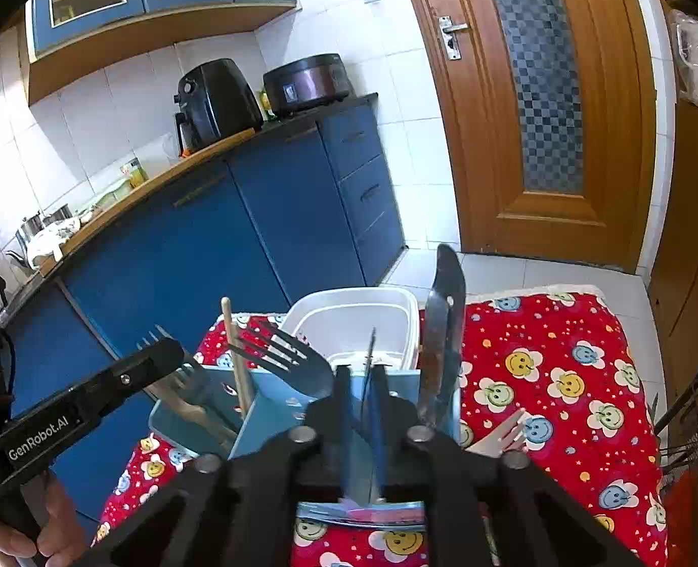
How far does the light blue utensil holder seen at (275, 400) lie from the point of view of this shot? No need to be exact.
Approximately 19 cm.
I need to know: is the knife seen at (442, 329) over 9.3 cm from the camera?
yes
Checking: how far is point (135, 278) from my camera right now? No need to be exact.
Looks like 52 cm.
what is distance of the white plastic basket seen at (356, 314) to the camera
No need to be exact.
It's about 32 cm away.
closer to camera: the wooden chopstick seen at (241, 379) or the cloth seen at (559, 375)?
The wooden chopstick is closer to the camera.
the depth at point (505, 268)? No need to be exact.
Depth: 124 cm.
